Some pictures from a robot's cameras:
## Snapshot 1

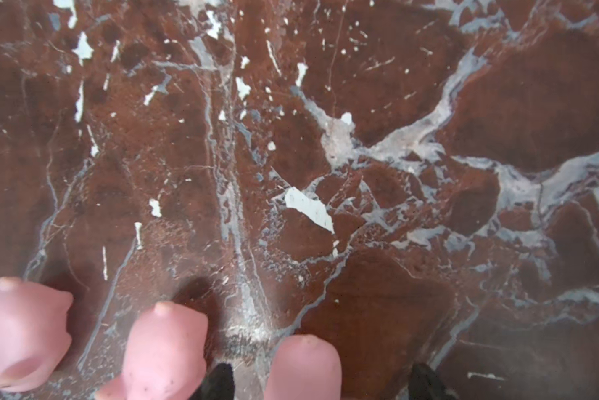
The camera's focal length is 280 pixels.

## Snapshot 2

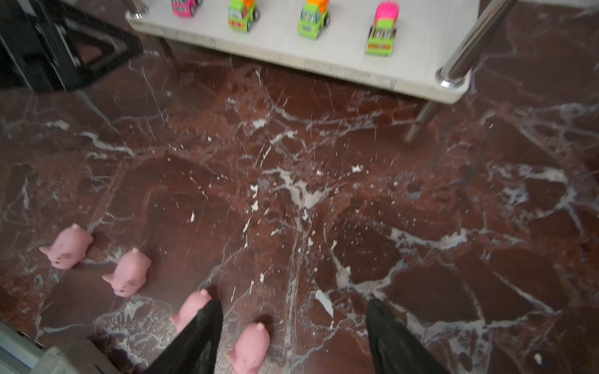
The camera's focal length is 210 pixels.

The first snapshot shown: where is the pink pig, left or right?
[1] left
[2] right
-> 1
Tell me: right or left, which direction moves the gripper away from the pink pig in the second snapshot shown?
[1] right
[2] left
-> 1
